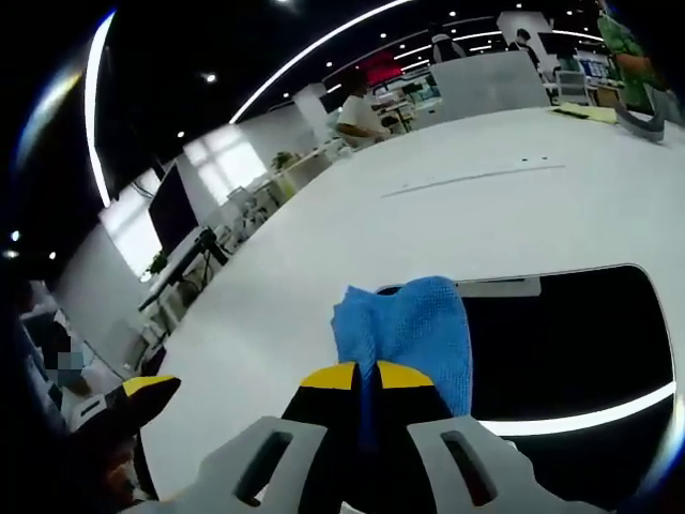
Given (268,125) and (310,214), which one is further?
(268,125)

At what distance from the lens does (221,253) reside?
702 mm

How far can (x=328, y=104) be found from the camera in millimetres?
3044

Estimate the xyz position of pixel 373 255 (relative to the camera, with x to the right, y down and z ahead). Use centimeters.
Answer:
(1.8, -0.8, 23.9)

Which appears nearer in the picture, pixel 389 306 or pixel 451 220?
pixel 389 306

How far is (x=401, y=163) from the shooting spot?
461 millimetres

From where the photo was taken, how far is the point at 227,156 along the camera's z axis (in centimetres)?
375.3

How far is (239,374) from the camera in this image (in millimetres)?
191

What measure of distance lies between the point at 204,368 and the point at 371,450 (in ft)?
0.85

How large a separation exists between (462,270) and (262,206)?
12.949 feet

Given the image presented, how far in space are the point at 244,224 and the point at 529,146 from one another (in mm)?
4039

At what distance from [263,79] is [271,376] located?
16.151ft

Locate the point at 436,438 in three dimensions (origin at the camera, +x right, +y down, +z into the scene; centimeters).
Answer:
(2.4, 5.2, 4.9)

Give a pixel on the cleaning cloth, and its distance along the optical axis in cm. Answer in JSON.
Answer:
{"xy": [412, 332], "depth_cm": 11.6}

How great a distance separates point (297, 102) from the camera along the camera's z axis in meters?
4.67

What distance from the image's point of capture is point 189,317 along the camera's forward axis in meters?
0.40

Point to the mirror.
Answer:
(568, 342)

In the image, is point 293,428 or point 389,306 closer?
point 293,428

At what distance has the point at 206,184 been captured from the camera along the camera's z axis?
3487mm
